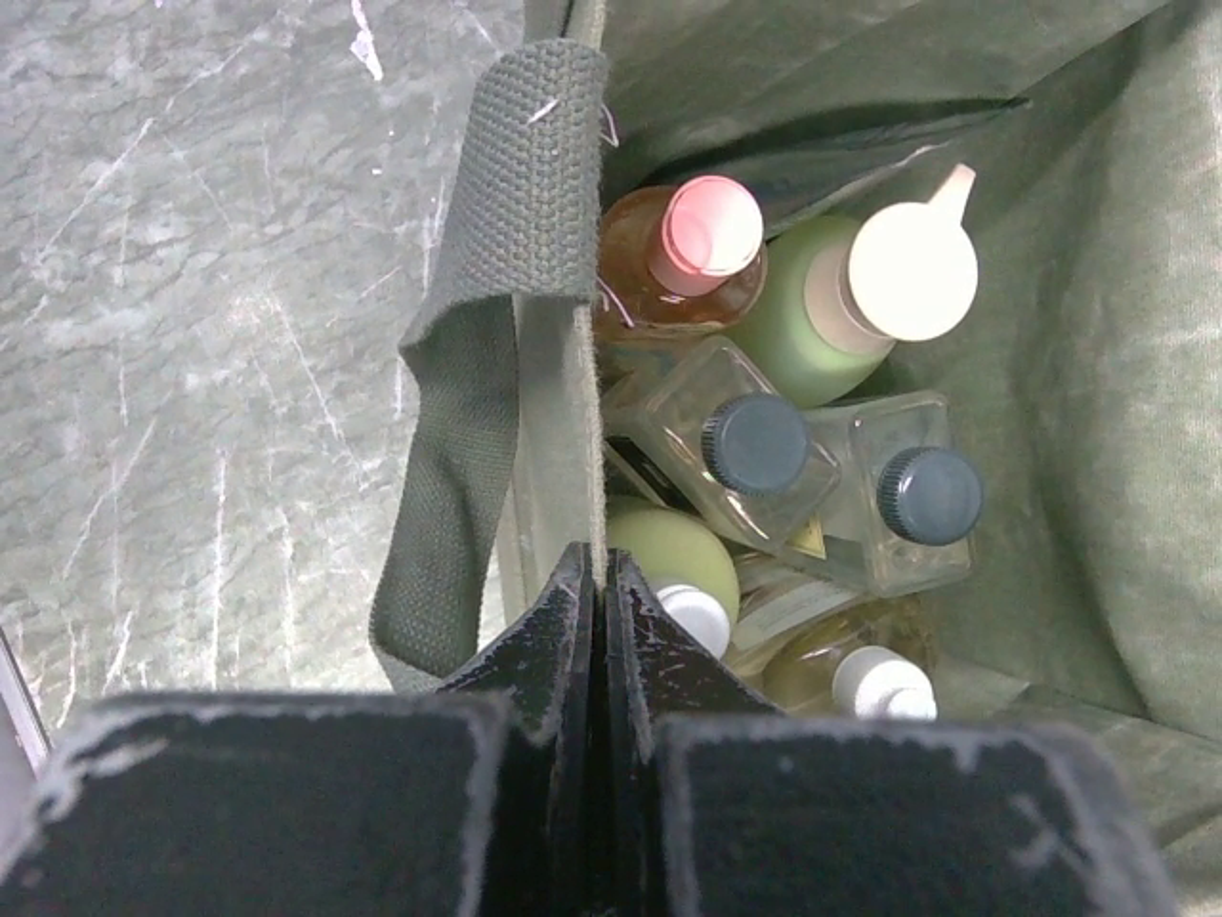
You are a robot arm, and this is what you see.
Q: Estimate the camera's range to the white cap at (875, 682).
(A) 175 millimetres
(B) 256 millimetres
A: (B)
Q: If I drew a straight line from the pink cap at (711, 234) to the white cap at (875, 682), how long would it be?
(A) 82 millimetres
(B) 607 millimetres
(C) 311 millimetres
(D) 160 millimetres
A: (D)
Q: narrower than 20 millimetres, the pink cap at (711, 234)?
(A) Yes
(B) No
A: (B)
